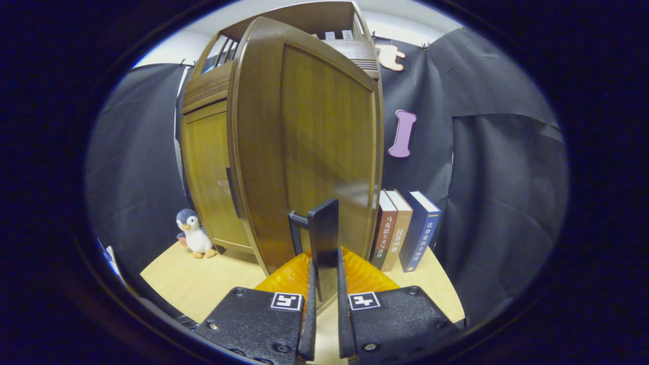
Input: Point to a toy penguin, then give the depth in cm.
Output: (x=192, y=233), 45.5 cm
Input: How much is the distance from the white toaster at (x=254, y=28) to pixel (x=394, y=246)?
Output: can't see any white toaster
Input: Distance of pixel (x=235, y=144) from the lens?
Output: around 8.4 cm
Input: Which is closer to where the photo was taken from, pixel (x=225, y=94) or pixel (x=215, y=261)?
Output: pixel (x=225, y=94)
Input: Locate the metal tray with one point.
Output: metal tray not found
